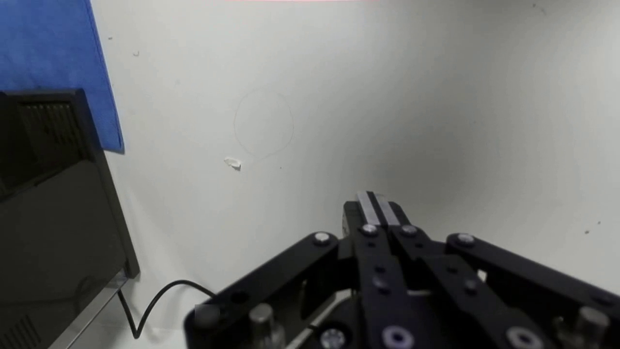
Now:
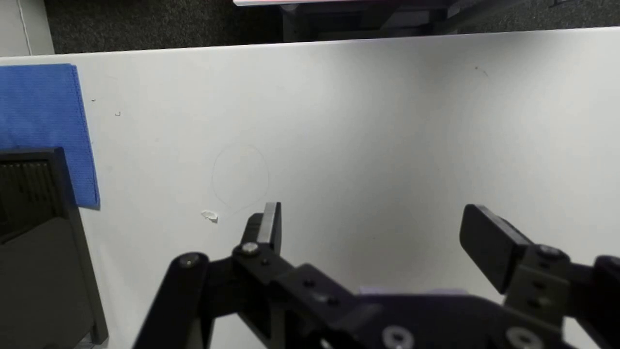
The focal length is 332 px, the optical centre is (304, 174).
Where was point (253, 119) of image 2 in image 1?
[278, 62]
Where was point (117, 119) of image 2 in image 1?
[136, 60]
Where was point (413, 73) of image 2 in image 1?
[460, 11]
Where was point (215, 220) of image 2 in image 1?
[238, 167]
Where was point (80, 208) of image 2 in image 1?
[105, 152]
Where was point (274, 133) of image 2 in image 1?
[301, 77]
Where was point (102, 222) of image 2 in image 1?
[128, 167]
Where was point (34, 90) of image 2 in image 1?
[49, 27]
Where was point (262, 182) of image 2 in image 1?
[287, 130]
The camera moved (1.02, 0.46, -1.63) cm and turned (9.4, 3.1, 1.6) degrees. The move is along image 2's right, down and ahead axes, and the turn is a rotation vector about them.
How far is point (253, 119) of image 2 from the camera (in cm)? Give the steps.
Match in image 1: (278, 62)
Lens distortion: small
With the camera's turn undone = (278, 62) rotated by (-9.4, -3.1, -1.6) degrees = (259, 120)
Shift in x = 259 - 253 = 6 px, too small to triangulate
Depth ~ 43.7 cm
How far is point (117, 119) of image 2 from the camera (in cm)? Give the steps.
Match in image 1: (136, 60)
Lens distortion: small
With the camera's turn undone = (136, 60) rotated by (-9.4, -3.1, -1.6) degrees = (118, 121)
Shift in y = 121 - 119 = 2 px, too small to triangulate
Depth ~ 44.9 cm
